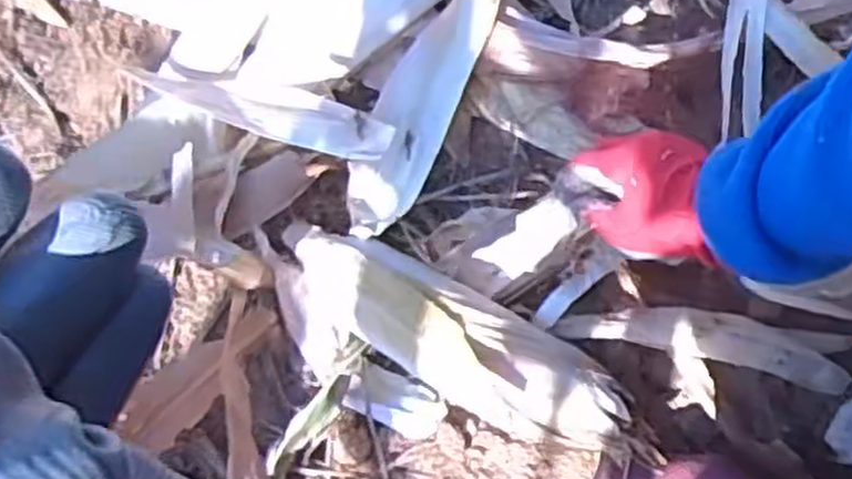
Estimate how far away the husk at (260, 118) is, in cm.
66.5
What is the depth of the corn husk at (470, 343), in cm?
61.5
